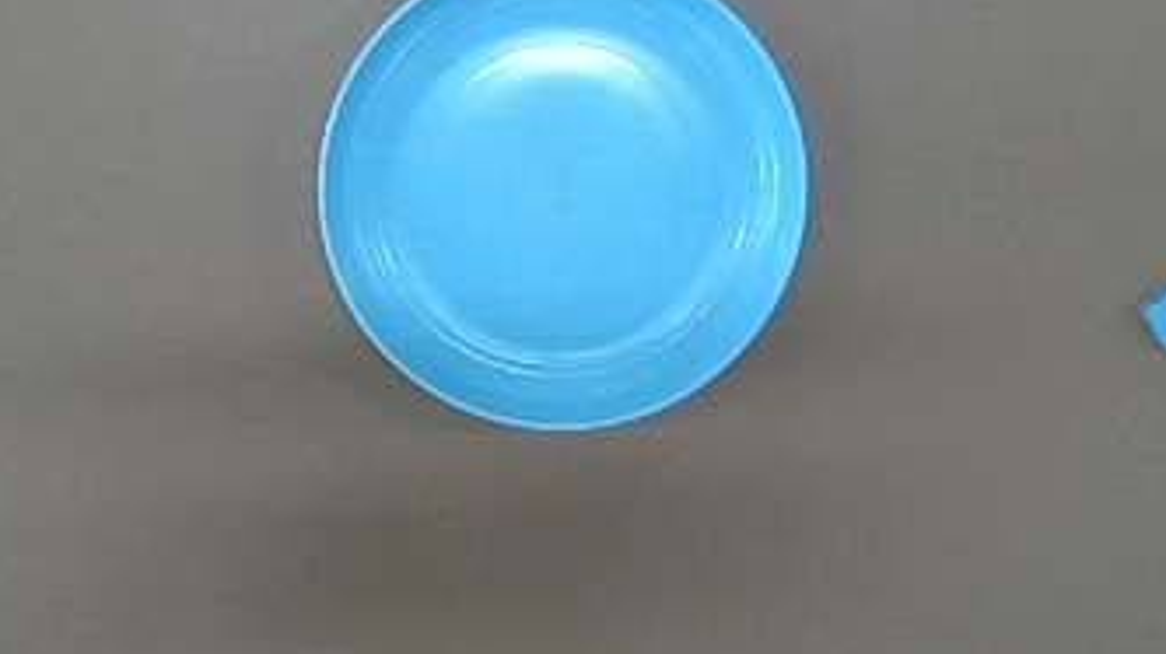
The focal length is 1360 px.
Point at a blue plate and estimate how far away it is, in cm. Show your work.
Position in the image: (561, 169)
Opposite edges: (320, 188), (807, 188)
Apparent size = 807 − 320 = 487 px
True size ≈ 19.6 cm
Distance from the camera = focal length × true size ÷ apparent size = 1360 × 19.6 ÷ 487 = 54.7 cm
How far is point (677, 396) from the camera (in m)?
0.557
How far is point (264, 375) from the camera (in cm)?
58.6
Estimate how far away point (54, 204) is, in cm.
57.6
